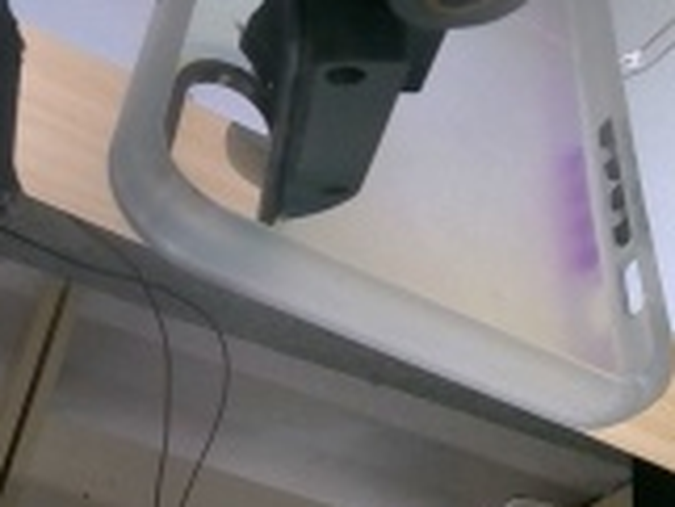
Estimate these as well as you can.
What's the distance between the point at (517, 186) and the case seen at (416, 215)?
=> about 3.3 centimeters
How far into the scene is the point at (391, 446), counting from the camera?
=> about 184.6 centimeters
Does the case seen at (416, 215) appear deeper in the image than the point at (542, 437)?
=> no
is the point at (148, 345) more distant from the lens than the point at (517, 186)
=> yes
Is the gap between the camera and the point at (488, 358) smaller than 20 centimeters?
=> yes
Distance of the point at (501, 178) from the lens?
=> about 12.7 centimeters
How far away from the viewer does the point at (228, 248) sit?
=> about 10.0 centimeters
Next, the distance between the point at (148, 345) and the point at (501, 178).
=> about 151.3 centimeters
